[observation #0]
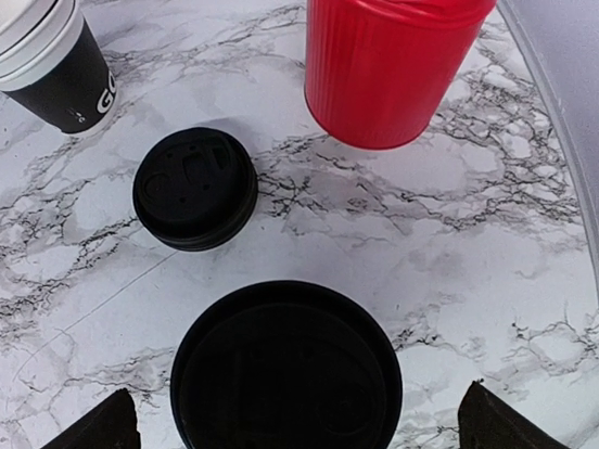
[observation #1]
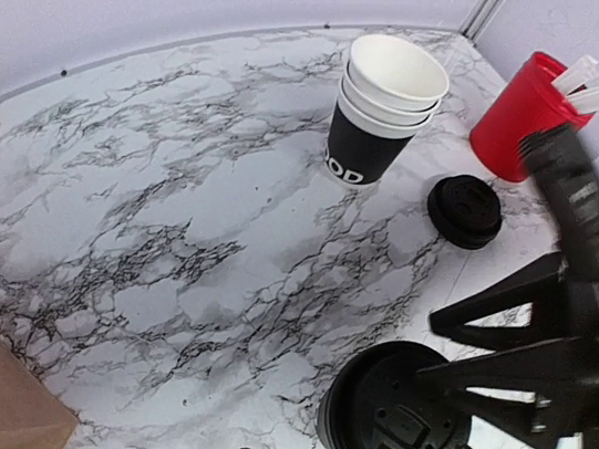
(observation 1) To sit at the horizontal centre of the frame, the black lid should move left.
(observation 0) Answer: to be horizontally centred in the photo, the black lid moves right.
